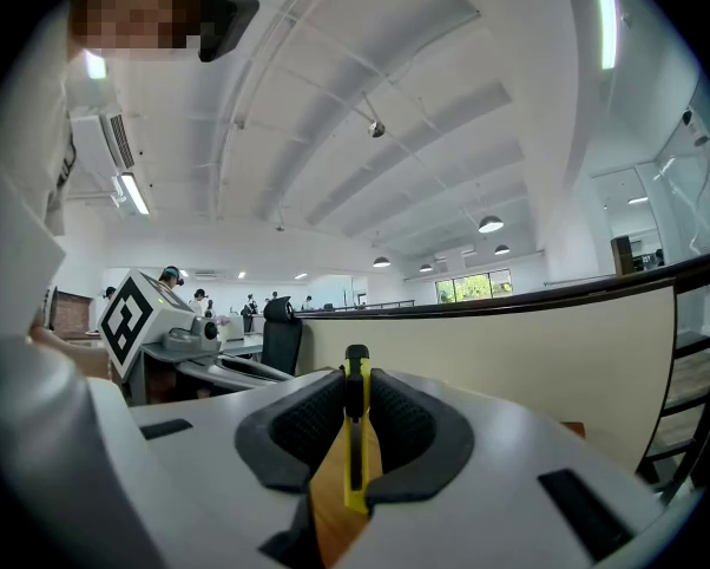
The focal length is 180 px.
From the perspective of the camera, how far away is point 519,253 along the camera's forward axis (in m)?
4.00

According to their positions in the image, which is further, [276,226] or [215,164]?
[276,226]

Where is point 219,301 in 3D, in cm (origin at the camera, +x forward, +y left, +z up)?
(404.8, 352.4, -45.8)

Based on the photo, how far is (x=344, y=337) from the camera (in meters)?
0.83

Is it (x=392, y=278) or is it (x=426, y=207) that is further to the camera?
(x=392, y=278)

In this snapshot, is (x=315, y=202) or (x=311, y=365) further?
(x=315, y=202)

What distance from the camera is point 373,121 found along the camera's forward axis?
1625 mm

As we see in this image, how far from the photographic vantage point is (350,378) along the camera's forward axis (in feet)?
0.35

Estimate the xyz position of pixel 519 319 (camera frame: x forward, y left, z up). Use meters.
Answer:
(0.328, -0.391, -0.086)

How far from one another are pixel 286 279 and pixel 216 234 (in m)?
2.17

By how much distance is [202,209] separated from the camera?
310.3 cm

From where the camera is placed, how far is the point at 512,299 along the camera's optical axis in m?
0.38

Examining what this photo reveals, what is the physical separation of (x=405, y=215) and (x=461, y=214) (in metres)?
1.57

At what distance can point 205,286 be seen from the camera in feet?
12.90

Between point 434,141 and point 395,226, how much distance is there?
276.1cm

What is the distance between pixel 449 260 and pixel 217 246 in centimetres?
665.2

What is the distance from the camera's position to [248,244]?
13.211ft

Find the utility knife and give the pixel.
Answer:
[356, 453]
